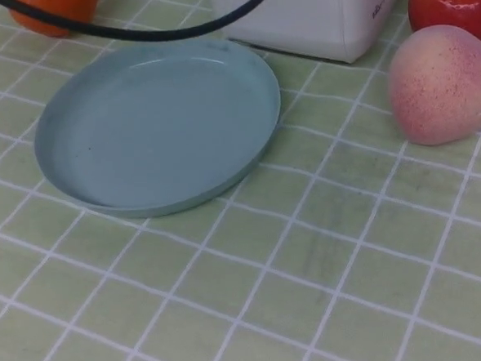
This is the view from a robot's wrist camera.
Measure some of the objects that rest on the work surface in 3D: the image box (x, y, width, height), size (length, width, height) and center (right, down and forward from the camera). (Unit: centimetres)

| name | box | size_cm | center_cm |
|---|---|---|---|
| blue-gray plate | [34, 39, 246, 179] | [18.0, 17.1, 1.8] | [-6.2, -4.6, 58.3] |

